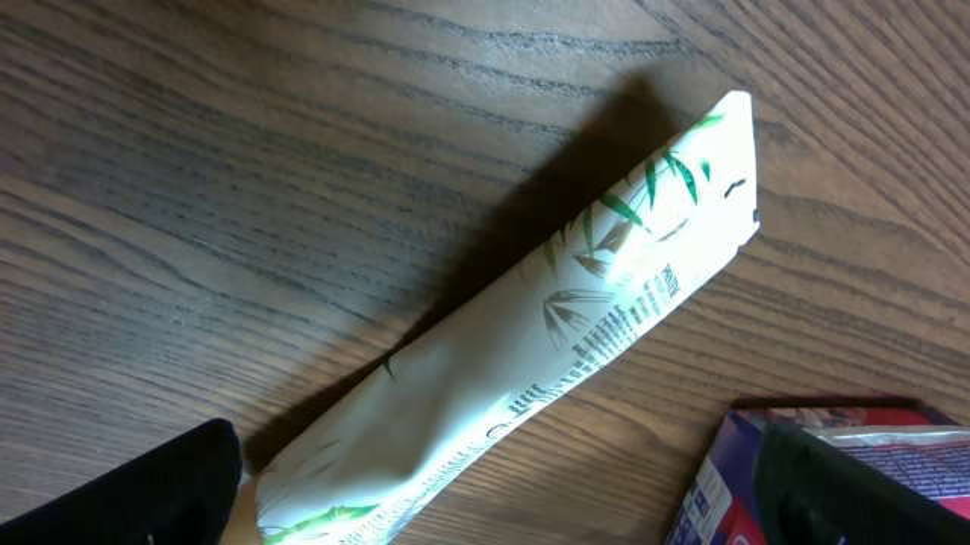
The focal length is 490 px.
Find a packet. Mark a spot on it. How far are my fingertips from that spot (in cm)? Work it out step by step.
Where the fingertips would meet: at (482, 447), depth: about 9.5 cm
Packet: at (597, 285), depth: about 12.7 cm
Ahead = object depth - fingertip depth = 12.7 - 9.5 = 3.2 cm
Right of the fingertips: about 2.9 cm
Down from the fingertips: about -3.1 cm
Total distance = sqrt(ahead^2 + right^2 + down^2) = sqrt(3.2^2 + 2.9^2 + (-3.1)^2) = 5.3 cm
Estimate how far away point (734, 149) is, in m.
0.13
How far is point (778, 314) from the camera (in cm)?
20.0
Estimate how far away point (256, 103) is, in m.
0.13
